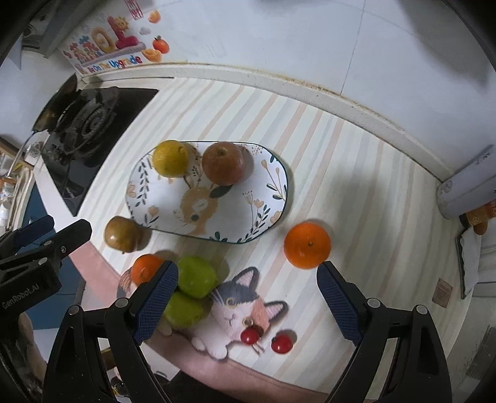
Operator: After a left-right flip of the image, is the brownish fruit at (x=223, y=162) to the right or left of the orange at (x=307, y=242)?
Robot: right
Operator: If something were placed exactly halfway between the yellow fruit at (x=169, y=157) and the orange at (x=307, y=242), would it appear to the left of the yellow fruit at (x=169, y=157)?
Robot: no
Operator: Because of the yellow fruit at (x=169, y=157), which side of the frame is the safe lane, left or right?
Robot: right
